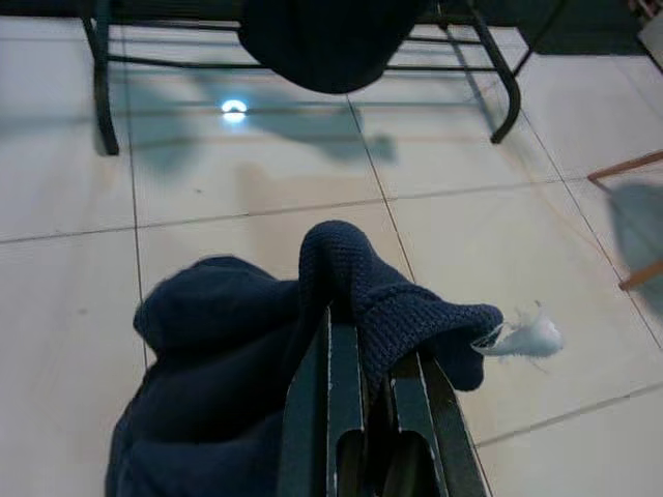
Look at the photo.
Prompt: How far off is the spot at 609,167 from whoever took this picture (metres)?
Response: 1.247 metres.

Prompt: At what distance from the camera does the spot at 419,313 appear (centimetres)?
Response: 7.8 centimetres.

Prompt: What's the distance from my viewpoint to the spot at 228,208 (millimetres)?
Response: 881 millimetres.

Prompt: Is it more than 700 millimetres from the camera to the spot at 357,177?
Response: Yes.

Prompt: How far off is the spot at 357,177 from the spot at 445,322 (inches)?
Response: 36.8 inches.

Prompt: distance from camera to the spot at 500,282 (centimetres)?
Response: 96.9 centimetres.

